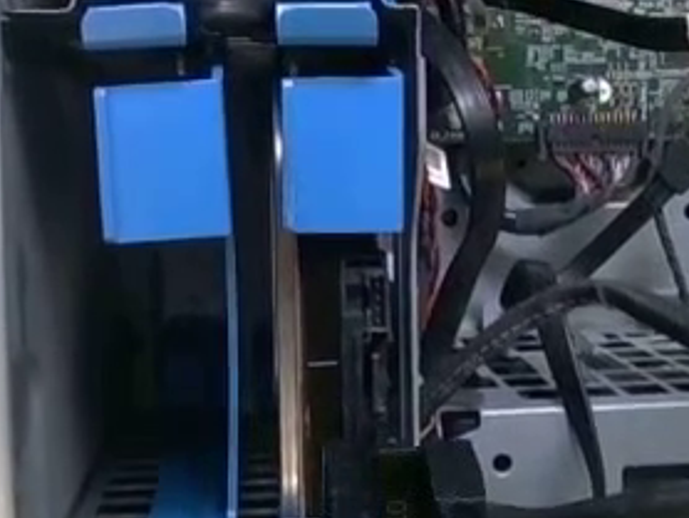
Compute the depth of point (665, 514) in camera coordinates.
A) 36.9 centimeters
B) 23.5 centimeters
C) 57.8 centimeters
B
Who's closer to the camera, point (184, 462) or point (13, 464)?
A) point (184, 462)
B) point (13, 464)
B
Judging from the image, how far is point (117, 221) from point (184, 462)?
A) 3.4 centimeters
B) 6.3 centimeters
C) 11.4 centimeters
C
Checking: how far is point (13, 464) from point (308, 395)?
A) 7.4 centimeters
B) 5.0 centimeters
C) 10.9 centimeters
B
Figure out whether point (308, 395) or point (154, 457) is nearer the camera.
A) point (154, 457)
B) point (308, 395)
B
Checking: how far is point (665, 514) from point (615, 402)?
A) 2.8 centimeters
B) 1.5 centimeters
A
